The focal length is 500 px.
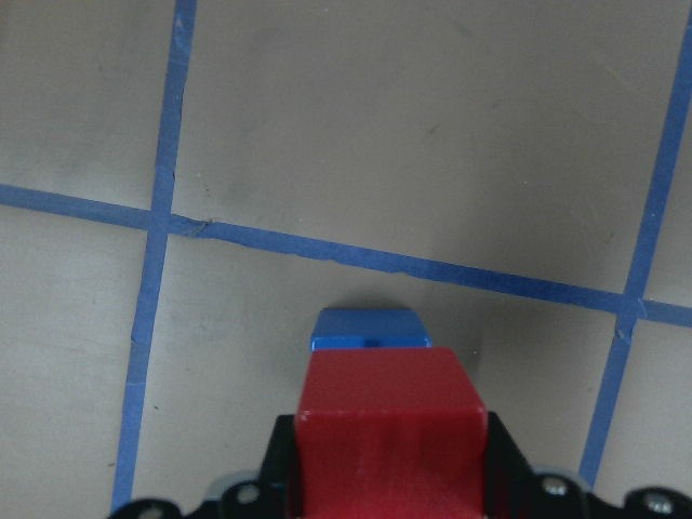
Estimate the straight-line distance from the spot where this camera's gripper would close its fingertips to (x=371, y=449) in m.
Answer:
0.032

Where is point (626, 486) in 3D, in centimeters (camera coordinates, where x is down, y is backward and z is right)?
(11.9, -26.2, 14.6)

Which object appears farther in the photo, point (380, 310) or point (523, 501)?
point (380, 310)

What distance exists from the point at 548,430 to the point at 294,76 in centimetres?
21.8

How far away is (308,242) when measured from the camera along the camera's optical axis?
247 millimetres

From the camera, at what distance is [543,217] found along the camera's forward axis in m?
0.245

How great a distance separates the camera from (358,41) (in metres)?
0.236

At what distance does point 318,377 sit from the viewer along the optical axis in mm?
153

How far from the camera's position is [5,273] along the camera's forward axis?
25.0cm

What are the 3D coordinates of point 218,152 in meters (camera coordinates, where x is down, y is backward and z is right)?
(-0.051, -0.242, -0.062)

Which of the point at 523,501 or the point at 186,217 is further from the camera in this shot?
the point at 186,217

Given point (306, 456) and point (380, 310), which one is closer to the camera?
point (306, 456)

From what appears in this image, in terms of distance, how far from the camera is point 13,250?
0.816 feet

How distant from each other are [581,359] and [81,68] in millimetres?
282

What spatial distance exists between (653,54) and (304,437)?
236 millimetres

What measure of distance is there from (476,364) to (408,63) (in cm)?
15.1

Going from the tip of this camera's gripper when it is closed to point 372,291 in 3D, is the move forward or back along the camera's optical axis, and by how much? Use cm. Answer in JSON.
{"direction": "forward", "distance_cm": 9.0}

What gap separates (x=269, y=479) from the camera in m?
0.117

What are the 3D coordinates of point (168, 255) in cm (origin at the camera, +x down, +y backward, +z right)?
(-0.2, -24.9, -8.9)

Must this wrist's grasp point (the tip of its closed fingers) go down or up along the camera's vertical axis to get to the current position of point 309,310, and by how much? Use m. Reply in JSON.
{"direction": "up", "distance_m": 0.032}

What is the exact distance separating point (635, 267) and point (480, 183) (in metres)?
0.088

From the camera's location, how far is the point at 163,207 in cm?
24.6

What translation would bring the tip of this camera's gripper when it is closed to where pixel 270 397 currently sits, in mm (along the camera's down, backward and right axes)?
(13, -97, -51)

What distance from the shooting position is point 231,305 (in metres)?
0.251

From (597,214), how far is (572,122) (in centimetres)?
4.6
